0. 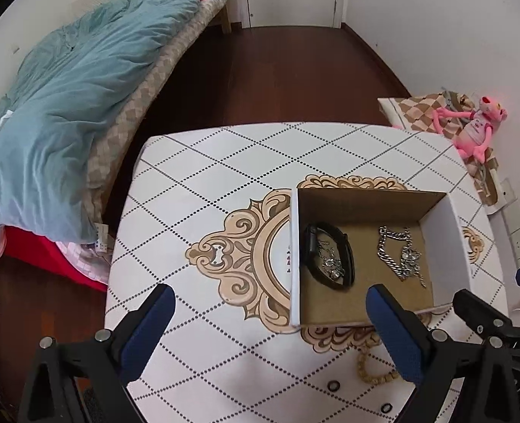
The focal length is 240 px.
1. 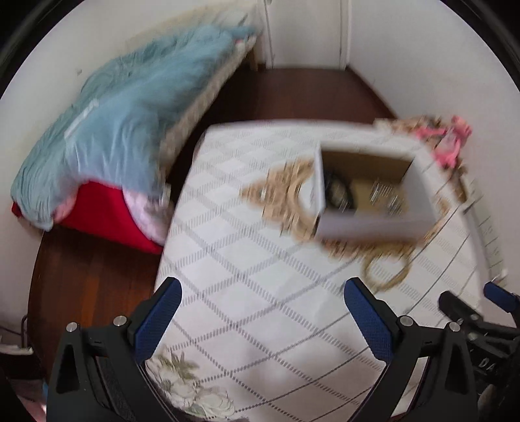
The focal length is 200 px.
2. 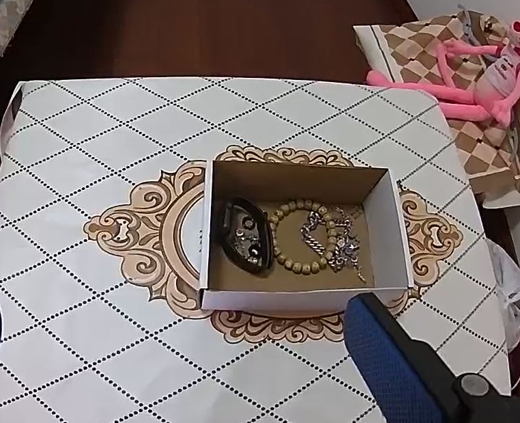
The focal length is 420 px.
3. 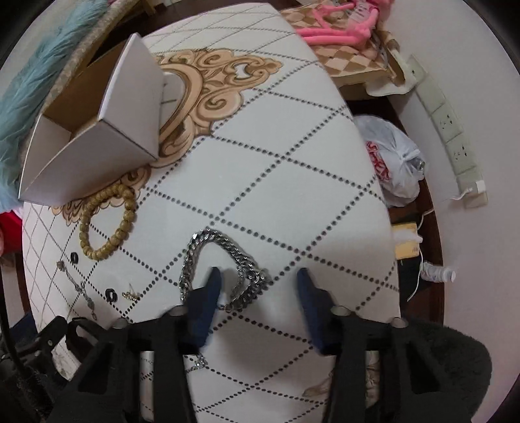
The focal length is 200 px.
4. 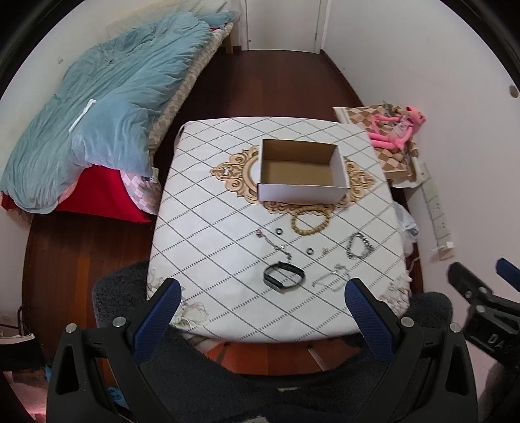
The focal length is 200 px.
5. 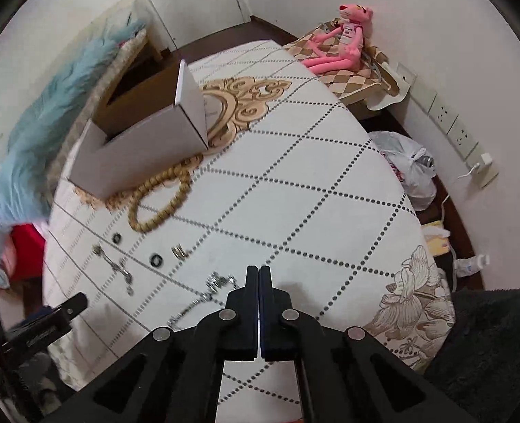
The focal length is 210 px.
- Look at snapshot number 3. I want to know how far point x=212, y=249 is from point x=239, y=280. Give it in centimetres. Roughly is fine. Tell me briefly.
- Looks like 3 cm.
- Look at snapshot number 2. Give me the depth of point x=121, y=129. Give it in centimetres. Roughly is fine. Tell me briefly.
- It's about 45 cm away.
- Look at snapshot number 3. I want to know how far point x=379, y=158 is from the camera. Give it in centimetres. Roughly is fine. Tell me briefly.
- That's 38 cm.
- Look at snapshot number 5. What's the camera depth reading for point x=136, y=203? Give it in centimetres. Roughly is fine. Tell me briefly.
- About 22 cm.
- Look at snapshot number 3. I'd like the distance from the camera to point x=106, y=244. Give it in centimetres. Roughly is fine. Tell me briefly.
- I'd estimate 14 cm.
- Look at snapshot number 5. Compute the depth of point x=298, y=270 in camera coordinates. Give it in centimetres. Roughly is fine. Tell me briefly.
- About 15 cm.
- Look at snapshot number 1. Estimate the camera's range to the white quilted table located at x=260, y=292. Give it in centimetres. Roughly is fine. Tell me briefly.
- I'd estimate 25 cm.
